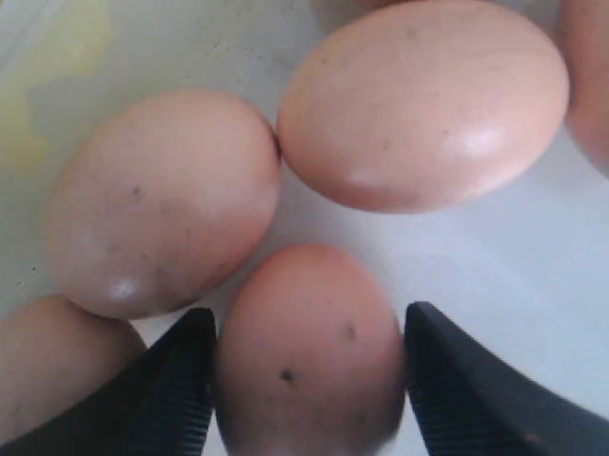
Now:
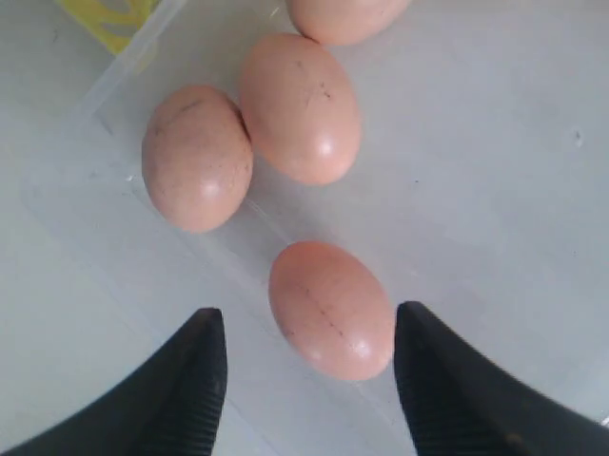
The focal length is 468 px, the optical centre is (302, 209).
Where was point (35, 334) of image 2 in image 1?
out of view
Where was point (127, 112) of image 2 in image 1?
out of view
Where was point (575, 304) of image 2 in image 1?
out of view
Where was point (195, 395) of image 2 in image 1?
on the gripper
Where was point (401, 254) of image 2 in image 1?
out of view
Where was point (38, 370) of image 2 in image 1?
out of view
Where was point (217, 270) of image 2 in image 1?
out of view
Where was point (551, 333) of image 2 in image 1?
out of view
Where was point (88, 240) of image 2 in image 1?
out of view
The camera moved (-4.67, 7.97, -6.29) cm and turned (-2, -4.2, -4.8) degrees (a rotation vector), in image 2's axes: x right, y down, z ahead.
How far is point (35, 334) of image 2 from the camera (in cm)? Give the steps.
Match in image 1: out of view, so can't triangulate
Depth by eye ≈ 23.9 cm
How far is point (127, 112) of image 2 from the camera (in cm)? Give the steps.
Match in image 1: out of view, so can't triangulate
Depth by eye ≈ 22.0 cm
